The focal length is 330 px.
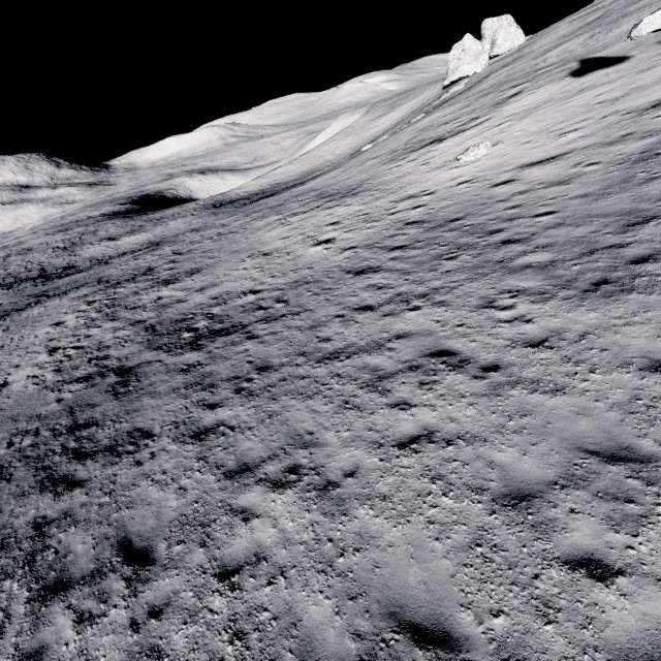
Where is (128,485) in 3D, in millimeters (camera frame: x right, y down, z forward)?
(-5222, 4020, 8547)

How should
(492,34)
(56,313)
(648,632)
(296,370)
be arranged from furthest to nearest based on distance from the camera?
(492,34)
(56,313)
(296,370)
(648,632)

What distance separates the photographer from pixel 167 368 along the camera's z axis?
13211 millimetres

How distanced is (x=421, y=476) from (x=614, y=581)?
2.85 m

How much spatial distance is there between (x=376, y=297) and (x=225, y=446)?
23.8 ft

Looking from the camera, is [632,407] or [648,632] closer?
[648,632]

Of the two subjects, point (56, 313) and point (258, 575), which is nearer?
point (258, 575)

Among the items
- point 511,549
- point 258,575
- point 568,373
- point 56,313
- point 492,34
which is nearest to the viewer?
point 511,549

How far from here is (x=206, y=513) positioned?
715 cm

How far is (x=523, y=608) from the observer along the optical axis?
441cm

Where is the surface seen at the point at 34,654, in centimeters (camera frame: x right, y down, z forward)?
(-522, 572, 584)

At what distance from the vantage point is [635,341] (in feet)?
23.4

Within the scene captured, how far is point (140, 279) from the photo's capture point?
90.2 ft

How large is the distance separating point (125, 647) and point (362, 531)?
435 cm

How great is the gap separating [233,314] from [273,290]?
2255mm

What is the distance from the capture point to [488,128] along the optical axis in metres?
24.2

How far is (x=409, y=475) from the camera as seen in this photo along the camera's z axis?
253 inches

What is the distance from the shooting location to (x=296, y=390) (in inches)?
378

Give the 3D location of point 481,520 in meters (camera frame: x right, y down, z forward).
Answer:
(2.48, 3.11, 5.42)

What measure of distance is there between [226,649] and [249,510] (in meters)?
2.15

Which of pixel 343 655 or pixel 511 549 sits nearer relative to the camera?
pixel 343 655

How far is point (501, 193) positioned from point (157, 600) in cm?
1861

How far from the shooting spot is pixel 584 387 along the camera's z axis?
673 centimetres
